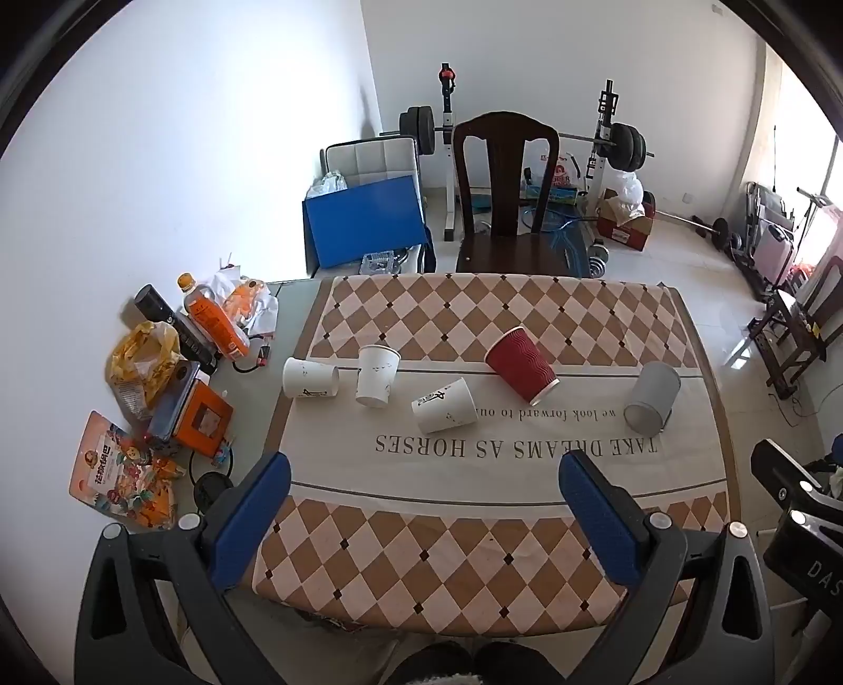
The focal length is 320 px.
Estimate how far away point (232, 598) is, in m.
0.379
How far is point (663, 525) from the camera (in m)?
0.061
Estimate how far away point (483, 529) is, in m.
0.420
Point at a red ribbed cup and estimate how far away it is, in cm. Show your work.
Pixel: (516, 358)
Edges: (499, 339), (549, 390)
Apparent size = sqrt((549 - 499)**2 + (390 - 339)**2) = 71 px
Physical size ~ 11.3 cm
Depth = focal length * physical size / apparent size = 320 * 11.3 / 71 = 50.9 cm
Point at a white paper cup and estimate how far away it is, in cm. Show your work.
Pixel: (379, 360)
Edges: (359, 373), (394, 378)
Apparent size = sqrt((394 - 359)**2 + (378 - 373)**2) = 35 px
Physical size ~ 5.8 cm
Depth = focal length * physical size / apparent size = 320 * 5.8 / 35 = 53.0 cm
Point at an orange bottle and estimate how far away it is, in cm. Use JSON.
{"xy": [200, 303], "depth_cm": 49.8}
